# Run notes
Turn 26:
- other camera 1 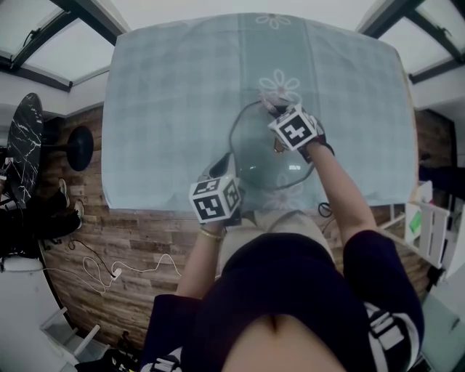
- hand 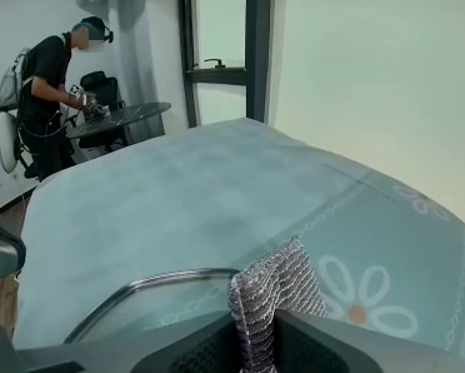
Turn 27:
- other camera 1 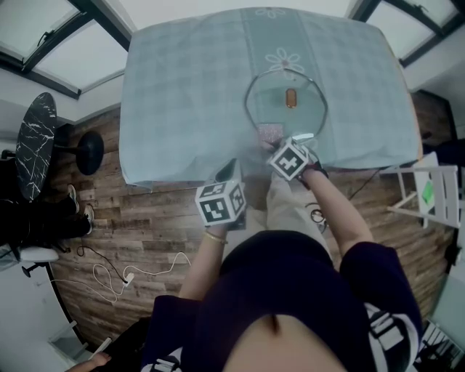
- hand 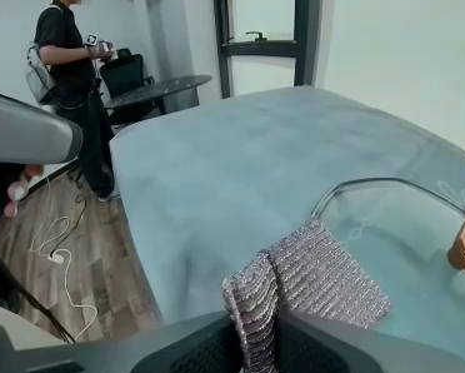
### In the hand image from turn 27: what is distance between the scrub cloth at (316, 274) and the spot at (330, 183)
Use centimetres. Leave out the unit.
17

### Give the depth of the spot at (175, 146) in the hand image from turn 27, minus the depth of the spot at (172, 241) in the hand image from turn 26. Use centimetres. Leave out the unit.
13

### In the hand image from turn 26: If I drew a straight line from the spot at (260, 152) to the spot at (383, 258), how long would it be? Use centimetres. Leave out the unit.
37

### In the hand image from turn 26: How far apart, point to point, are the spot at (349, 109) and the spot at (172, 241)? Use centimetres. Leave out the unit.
83

